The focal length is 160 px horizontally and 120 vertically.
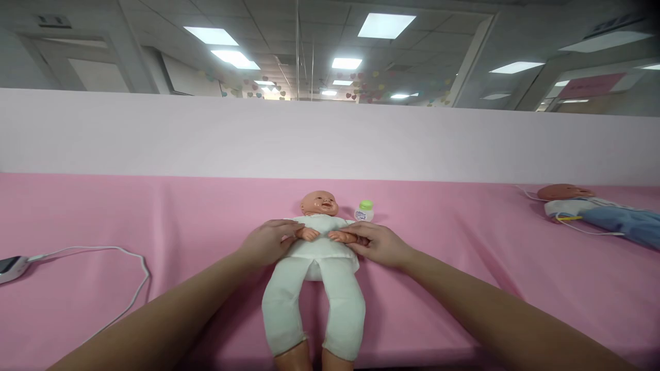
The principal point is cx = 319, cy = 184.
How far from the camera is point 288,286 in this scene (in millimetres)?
278

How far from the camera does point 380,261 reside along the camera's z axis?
313 mm

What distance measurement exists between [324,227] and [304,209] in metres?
0.10

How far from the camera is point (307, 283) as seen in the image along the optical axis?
0.33 metres

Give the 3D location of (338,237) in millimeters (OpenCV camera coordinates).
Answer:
(41, 150, 353)

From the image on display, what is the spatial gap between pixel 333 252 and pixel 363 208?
0.21 meters

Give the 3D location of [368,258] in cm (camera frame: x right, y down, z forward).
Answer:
(9.9, 19.3, 32.7)

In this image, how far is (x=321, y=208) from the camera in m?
0.46

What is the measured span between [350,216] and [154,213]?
2.198 feet

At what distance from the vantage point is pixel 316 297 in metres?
0.31

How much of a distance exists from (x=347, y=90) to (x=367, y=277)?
5626mm

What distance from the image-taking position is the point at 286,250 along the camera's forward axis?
13.88 inches

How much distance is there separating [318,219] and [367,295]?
22.7 cm

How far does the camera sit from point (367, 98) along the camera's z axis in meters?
2.03

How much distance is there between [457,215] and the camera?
1.925 feet

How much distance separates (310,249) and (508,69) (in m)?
2.91

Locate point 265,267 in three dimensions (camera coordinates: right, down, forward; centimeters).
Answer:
(-9.8, 20.2, 30.3)

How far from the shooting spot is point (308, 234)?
36.3 cm
